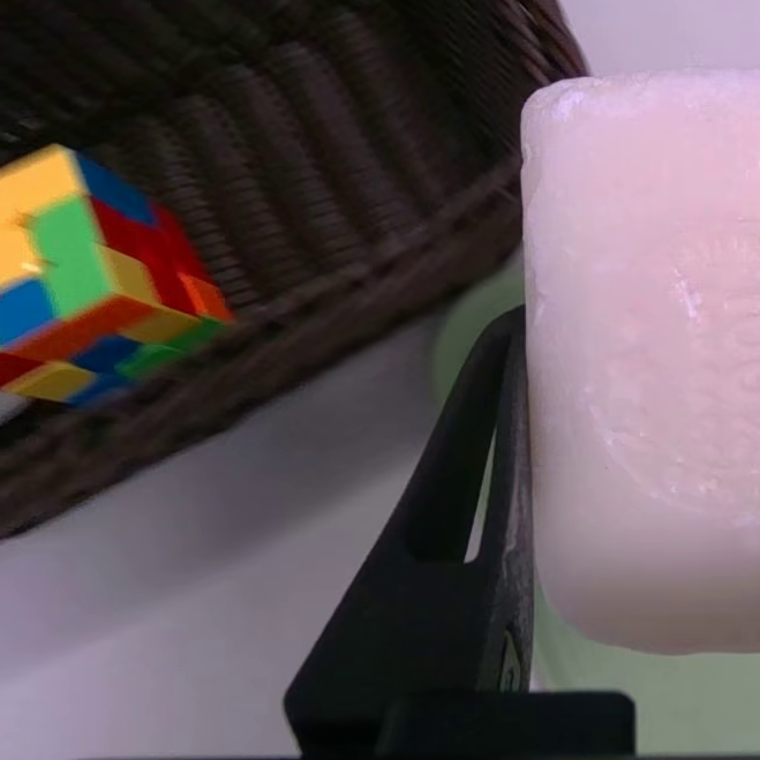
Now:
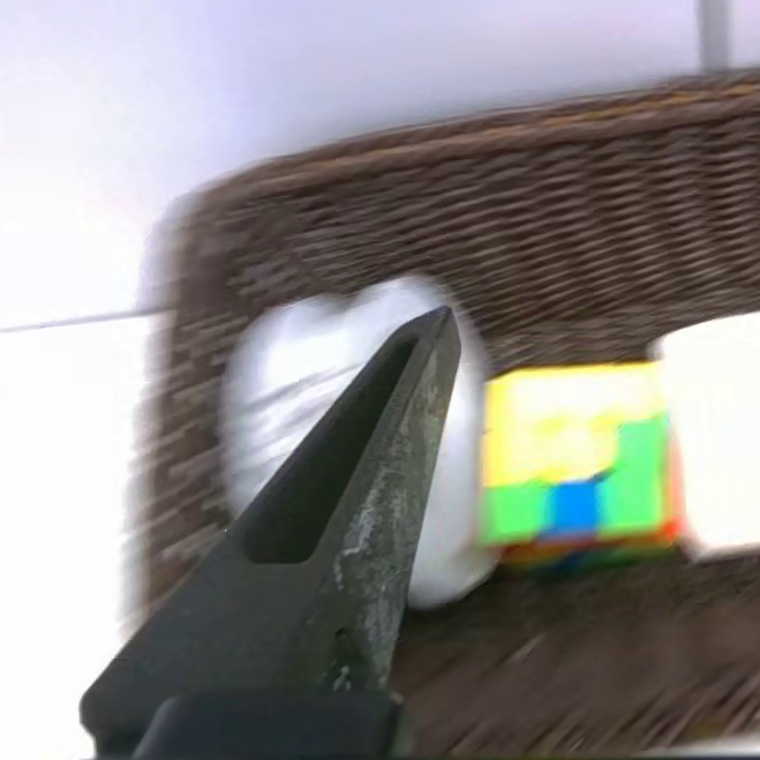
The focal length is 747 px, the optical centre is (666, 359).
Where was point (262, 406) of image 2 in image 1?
out of view
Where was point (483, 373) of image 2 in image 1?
hidden
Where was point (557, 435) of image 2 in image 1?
out of view
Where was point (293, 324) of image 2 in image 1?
out of view
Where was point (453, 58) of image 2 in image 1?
out of view
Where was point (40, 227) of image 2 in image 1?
out of view
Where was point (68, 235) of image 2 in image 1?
out of view
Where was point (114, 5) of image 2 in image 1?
out of view
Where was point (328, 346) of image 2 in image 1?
out of view
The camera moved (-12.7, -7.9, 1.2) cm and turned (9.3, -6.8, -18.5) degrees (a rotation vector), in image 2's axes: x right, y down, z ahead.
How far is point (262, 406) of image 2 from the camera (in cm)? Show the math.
In image 1: out of view, so can't triangulate
Depth by eye: about 21.4 cm
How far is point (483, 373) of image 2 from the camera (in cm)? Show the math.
In image 1: hidden, so can't triangulate
Depth by eye: about 32.1 cm
